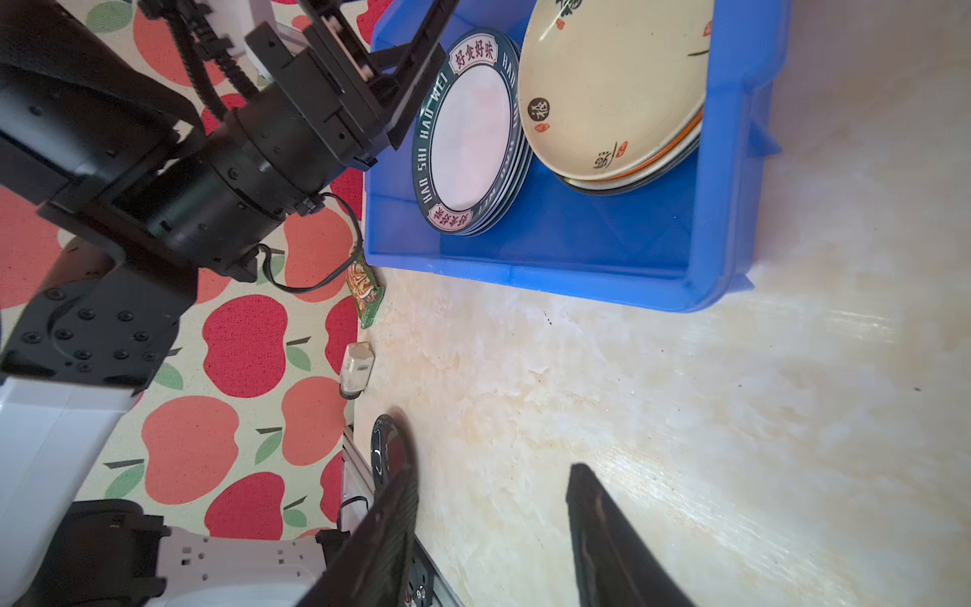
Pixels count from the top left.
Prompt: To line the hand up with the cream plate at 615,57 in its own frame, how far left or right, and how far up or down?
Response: right by 0.087 m, up by 0.115 m

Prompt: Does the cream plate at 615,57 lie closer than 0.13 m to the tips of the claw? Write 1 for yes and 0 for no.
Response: 0

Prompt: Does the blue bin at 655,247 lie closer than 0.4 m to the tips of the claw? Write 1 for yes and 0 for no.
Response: 1

